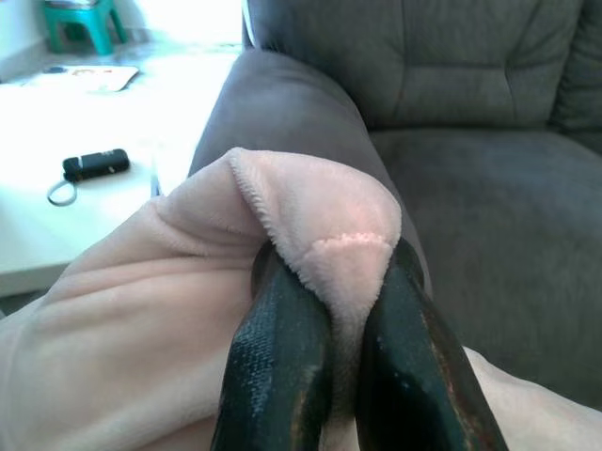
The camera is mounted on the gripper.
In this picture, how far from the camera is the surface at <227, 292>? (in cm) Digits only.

10.3

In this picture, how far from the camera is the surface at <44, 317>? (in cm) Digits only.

10.6

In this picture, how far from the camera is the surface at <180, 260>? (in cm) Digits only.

10.9

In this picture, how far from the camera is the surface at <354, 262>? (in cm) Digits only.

6.1

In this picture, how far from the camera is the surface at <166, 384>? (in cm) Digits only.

9.3

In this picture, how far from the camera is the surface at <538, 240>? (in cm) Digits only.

51.4

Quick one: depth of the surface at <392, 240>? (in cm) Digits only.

6.9

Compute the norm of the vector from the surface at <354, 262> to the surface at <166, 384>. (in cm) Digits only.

6.2

